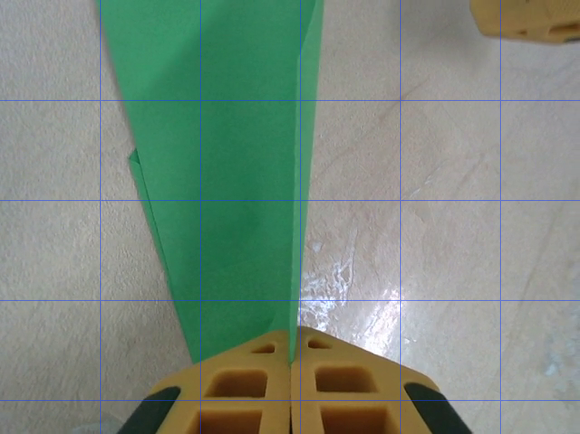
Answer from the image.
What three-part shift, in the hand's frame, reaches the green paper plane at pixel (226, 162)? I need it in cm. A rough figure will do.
2 left; 4 up; 5 forward
